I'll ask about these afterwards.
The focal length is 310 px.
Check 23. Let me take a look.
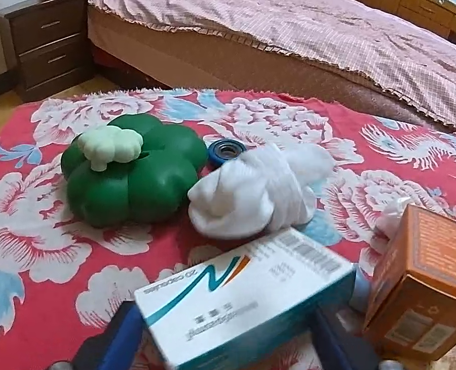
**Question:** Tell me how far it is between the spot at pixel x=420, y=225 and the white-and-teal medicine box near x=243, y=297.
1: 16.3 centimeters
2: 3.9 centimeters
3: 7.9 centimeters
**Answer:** 3

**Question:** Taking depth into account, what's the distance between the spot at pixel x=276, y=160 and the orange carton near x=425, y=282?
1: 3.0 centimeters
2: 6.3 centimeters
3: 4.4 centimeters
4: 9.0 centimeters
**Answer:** 4

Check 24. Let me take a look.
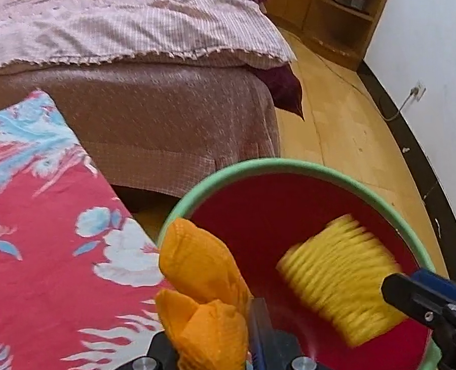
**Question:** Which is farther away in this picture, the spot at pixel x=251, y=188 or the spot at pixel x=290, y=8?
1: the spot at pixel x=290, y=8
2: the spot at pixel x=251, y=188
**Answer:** 1

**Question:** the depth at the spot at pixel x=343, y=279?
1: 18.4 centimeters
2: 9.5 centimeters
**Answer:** 1

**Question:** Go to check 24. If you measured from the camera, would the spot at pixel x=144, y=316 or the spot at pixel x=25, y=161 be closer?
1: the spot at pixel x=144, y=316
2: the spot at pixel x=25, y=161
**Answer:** 1

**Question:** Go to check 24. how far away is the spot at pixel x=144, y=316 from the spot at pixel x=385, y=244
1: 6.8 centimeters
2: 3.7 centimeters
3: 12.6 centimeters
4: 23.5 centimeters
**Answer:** 4

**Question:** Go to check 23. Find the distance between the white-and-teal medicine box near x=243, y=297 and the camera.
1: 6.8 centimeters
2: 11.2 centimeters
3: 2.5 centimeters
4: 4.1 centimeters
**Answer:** 2

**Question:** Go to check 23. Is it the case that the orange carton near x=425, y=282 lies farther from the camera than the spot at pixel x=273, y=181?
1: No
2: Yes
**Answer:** 1

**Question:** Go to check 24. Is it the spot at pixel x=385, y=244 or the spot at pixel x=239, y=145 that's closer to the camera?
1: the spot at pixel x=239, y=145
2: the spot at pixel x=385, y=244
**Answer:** 2

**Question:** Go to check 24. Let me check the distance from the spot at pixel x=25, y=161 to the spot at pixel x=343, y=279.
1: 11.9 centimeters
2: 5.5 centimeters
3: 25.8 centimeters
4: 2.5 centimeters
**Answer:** 3

